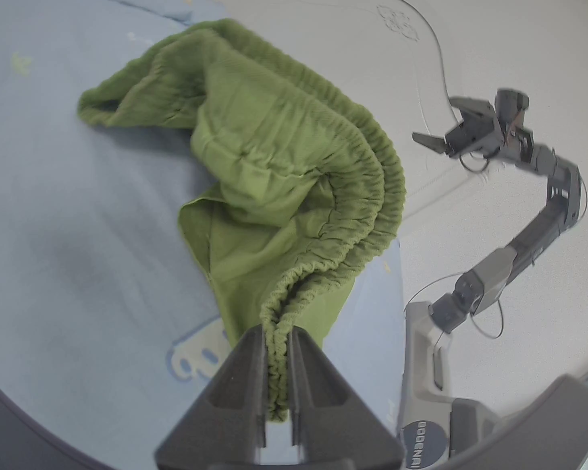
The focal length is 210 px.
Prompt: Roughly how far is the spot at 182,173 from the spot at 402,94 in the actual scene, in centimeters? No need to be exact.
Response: 89

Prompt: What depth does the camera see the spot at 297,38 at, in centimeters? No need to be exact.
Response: 73

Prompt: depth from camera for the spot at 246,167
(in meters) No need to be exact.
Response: 0.09

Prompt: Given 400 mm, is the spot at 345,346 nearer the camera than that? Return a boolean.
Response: true

